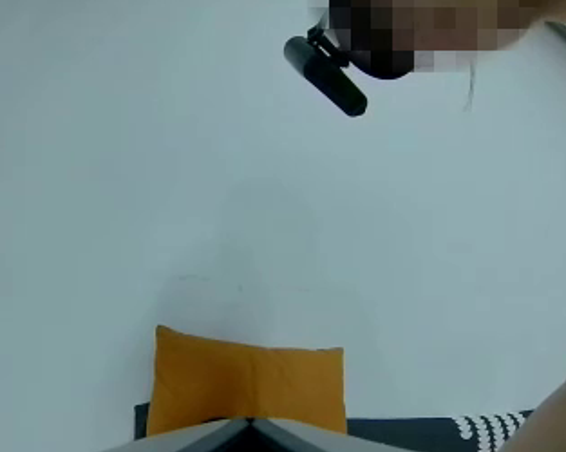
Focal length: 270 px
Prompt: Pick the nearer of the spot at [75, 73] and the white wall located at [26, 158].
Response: Going with the white wall located at [26, 158].

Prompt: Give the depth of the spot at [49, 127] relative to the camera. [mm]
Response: Looks like 579 mm.

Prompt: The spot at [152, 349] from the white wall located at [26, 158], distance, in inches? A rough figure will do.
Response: roughly 24 in

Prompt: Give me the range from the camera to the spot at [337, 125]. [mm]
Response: Its depth is about 717 mm.

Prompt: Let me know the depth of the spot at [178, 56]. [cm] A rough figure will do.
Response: Approximately 69 cm.

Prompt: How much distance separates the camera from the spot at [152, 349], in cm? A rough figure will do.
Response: That's 50 cm.

